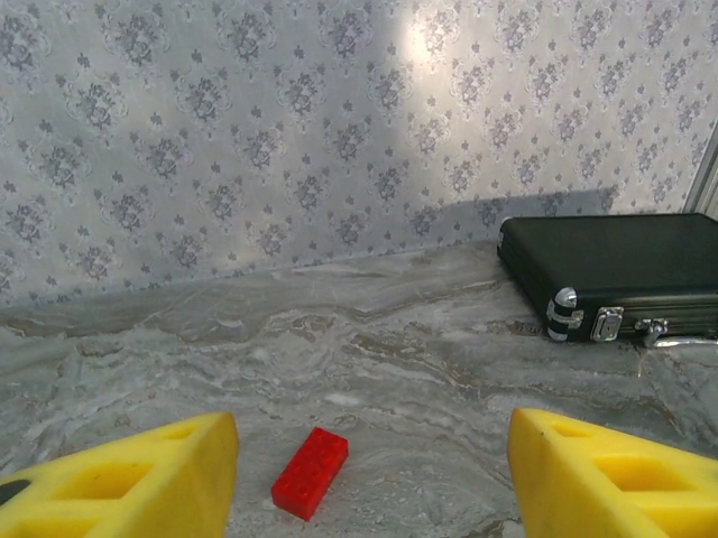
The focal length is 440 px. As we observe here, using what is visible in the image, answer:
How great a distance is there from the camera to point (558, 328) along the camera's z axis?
465mm

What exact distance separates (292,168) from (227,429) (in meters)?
0.53

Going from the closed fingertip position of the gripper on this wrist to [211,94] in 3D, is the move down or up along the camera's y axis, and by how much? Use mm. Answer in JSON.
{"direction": "up", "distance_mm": 243}

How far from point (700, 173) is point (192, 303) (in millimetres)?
880

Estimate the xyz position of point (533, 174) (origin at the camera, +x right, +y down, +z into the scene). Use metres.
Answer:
(0.267, -0.151, 0.693)

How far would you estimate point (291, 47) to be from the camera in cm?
51.7

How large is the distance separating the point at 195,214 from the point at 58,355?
0.743ft

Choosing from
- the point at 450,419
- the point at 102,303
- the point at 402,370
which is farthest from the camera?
the point at 102,303

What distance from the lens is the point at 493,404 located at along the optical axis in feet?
1.35

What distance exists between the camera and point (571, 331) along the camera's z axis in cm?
46.2

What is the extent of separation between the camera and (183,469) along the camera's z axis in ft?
0.23

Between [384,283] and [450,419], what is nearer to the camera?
[450,419]

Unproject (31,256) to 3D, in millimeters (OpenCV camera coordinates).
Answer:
(-421, -17, 552)

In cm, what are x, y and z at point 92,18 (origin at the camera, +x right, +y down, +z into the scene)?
(-28.4, -26.2, 45.4)

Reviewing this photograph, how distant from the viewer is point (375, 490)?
1.112ft

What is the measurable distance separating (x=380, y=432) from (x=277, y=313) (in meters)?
0.21

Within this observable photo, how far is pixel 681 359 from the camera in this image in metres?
0.46

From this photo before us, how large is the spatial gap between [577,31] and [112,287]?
2.397 ft

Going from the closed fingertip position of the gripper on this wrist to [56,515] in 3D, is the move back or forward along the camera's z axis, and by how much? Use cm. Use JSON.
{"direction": "back", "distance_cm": 3.4}

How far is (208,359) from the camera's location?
18.34 inches

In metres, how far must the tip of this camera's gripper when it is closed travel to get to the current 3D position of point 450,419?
0.33

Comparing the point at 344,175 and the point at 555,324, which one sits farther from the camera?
the point at 344,175

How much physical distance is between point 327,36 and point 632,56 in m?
0.46

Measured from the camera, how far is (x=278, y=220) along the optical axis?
0.62 m

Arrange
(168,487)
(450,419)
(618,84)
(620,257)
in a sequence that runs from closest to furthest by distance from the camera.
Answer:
(168,487)
(450,419)
(620,257)
(618,84)

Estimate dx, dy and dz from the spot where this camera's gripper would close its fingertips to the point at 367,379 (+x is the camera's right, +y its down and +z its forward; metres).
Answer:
(0.002, 0.074, 0.347)

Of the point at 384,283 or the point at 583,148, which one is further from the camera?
the point at 583,148
